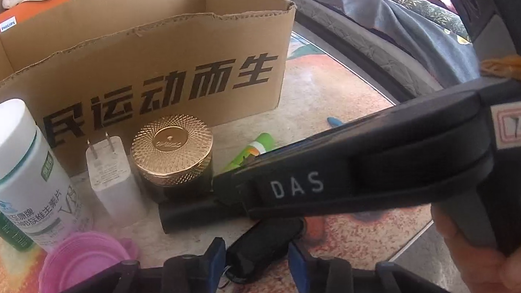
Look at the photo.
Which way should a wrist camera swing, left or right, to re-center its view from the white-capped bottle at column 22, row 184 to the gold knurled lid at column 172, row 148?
Right

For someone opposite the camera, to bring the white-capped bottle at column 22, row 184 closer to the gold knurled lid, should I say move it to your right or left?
Left

